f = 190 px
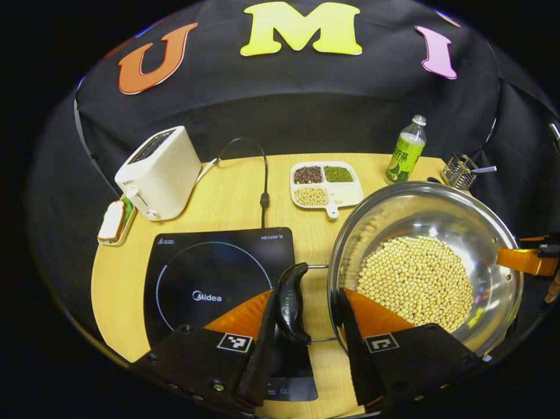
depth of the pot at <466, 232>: 164 mm
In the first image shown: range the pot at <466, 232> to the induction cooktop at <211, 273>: 377 mm
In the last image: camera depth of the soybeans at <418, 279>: 166 mm
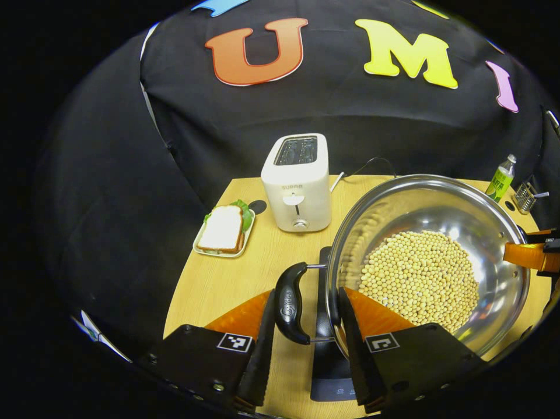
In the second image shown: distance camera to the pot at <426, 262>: 173 mm
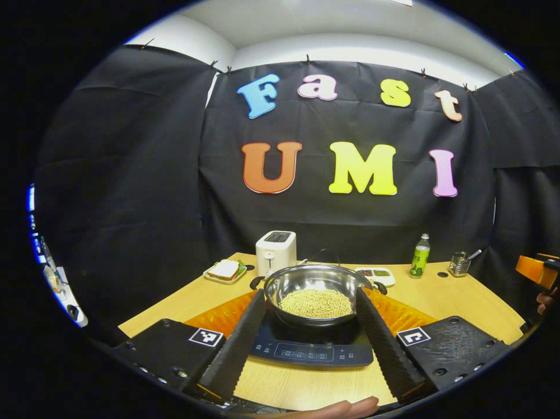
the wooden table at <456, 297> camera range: 340 mm
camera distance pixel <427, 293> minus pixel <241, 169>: -537 mm
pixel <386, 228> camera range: 821 mm
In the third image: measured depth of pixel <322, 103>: 829 mm
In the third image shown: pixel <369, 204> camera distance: 831 mm
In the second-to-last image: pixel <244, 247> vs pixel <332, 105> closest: Pixel <244, 247>
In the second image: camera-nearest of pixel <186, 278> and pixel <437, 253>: Pixel <437, 253>
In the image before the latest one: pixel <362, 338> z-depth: 65 mm
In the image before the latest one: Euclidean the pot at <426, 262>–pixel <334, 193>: 322 mm
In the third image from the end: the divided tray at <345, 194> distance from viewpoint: 355 mm
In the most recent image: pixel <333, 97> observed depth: 816 mm
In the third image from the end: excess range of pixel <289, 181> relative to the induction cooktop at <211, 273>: 182 mm
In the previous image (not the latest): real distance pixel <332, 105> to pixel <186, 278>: 621 mm
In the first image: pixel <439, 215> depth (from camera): 189 mm
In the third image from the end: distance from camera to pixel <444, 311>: 124 mm
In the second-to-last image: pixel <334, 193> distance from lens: 466 mm
